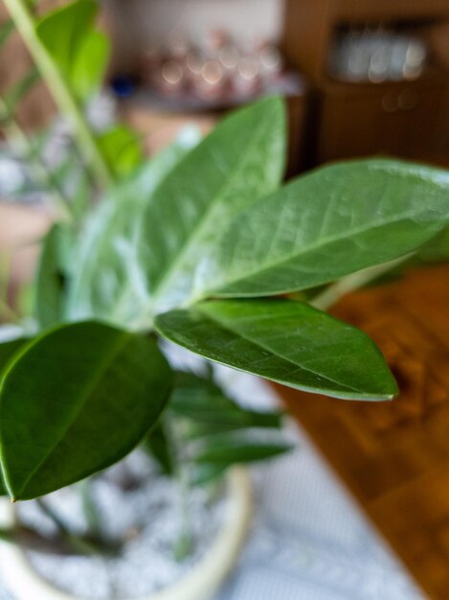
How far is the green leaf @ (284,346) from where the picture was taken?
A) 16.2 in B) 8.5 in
B
